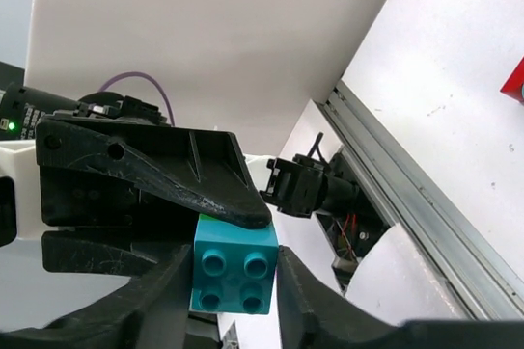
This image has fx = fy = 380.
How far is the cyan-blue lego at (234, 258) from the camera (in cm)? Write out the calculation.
Actual size ≈ 3.3 cm
Edges: (232, 312), (236, 227)
Size in the image = √((236 − 232)² + (312 − 227)²) = 85 px
Depth = focal length × actual size / size in the image = 380 × 3.3 / 85 = 14.8 cm
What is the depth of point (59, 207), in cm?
20.7
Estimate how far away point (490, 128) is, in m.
0.412
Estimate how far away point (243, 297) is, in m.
0.144
